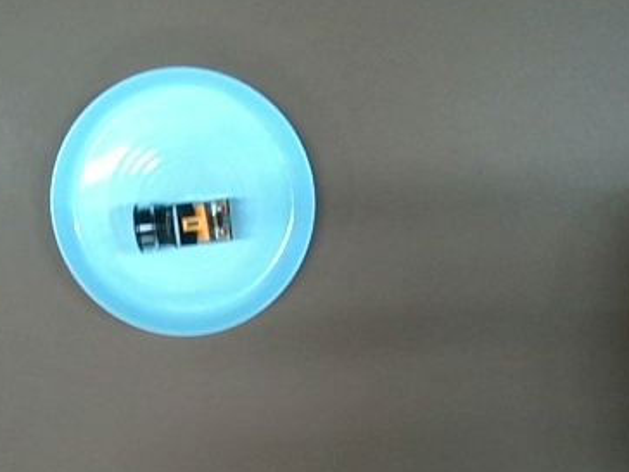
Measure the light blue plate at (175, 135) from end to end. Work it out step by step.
True size ≈ 18.6 cm
Opposite edges: (182, 68), (182, 334)
Size in the image = 334 - 68 = 266 px
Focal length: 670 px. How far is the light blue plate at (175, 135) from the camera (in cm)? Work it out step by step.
Distance from the camera = focal length * true size / size in the image = 670 * 18.6 / 266 = 46.8 cm
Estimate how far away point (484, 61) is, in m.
0.478
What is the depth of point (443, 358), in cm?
52.3
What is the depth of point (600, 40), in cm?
48.0
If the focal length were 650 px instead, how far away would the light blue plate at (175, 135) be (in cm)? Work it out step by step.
Distance from the camera = focal length * true size / size in the image = 650 * 18.6 / 266 = 45.5 cm
